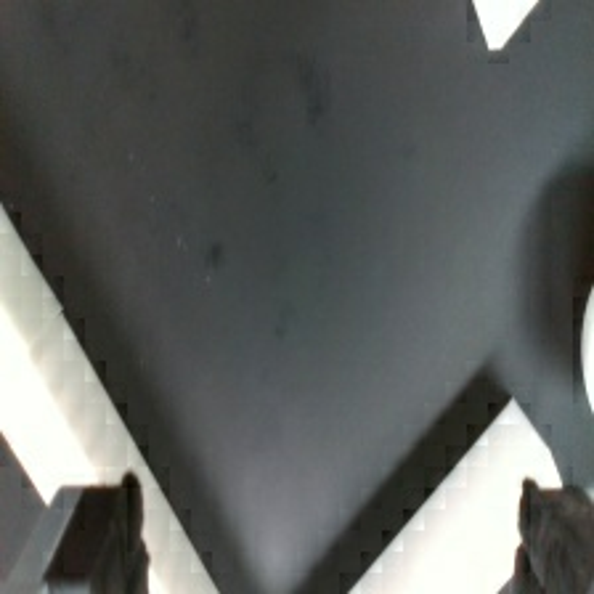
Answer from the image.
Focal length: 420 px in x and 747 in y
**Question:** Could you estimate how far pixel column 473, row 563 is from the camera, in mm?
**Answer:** Maybe 186 millimetres.

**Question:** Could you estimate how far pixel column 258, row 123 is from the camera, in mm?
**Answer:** Maybe 180 millimetres.

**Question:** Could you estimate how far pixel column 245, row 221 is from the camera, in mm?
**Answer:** Maybe 187 millimetres.

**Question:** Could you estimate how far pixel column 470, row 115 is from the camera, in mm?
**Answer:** Maybe 184 millimetres.

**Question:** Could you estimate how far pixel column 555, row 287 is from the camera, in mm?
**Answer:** Maybe 199 millimetres.

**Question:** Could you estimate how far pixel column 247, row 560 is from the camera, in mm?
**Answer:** Maybe 214 millimetres.

